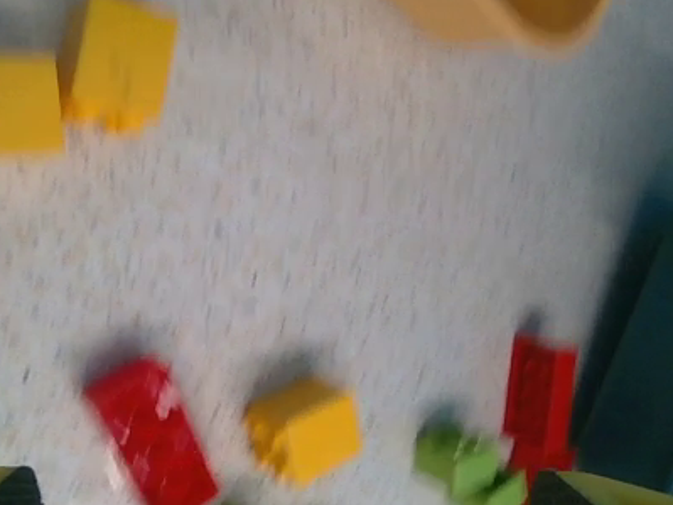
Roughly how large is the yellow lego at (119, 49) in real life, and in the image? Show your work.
Actual span ~ 4.2 cm
Opposite edges: (99, 121), (134, 1)
Apparent span = sqrt((134 - 99)**2 + (121 - 1)**2) = 125 px
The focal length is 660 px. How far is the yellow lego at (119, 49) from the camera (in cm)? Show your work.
Distance from the camera = focal length * actual span / apparent span = 660 * 4.2 / 125 = 22.2 cm
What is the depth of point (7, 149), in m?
0.206
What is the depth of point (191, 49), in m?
0.268
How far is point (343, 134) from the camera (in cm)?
31.4
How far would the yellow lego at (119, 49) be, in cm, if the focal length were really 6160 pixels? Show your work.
Distance from the camera = focal length * actual span / apparent span = 6160 * 4.2 / 125 = 207.0 cm
